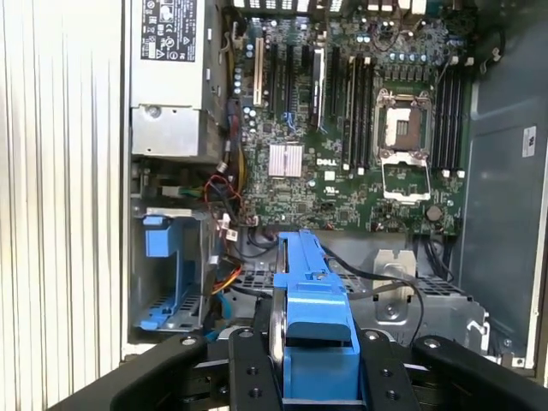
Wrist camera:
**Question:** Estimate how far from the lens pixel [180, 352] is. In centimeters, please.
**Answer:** Approximately 10.3 cm.

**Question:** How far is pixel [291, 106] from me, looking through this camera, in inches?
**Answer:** Somewhere near 18.0 in.

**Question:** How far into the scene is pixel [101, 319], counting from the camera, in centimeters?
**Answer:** The camera is 50.3 cm from pixel [101, 319].

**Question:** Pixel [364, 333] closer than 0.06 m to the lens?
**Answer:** no

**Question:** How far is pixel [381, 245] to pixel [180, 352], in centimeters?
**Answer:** approx 42.2 cm

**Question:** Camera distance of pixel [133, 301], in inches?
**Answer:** Close to 13.5 in.

